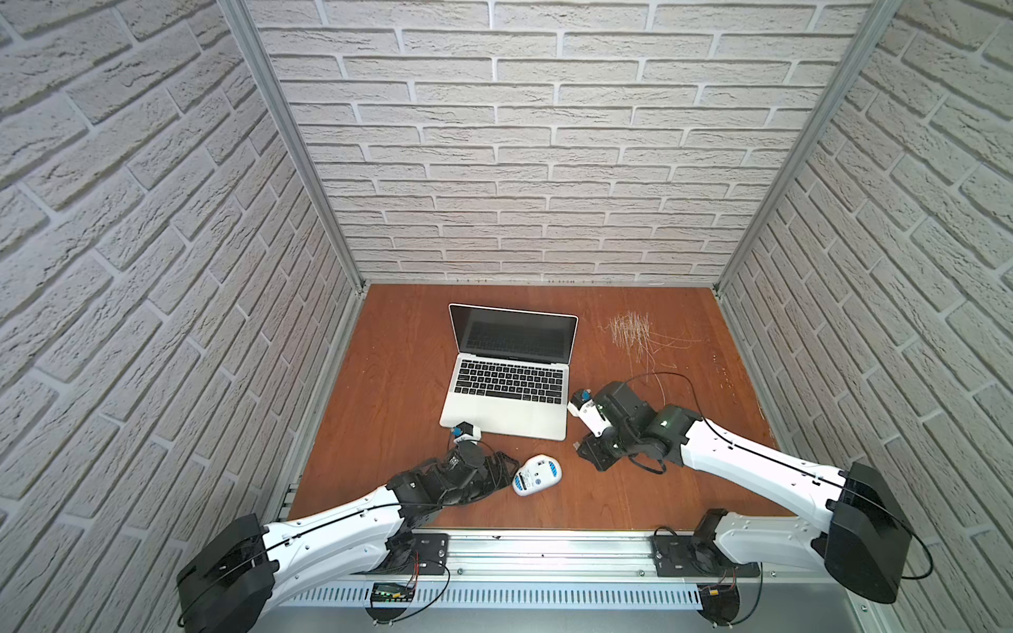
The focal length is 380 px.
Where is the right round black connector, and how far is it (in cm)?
(720, 603), 71.2 cm
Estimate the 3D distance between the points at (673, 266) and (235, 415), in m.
1.201
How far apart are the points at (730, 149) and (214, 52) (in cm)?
108.5
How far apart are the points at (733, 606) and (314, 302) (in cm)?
115.2
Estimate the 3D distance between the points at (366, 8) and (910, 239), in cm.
106.0
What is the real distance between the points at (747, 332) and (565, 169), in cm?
72.4
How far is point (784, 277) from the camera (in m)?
0.985
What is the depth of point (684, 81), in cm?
81.5
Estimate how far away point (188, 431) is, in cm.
63.2
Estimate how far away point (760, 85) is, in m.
0.819
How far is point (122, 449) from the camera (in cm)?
52.7
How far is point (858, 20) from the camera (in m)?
0.732
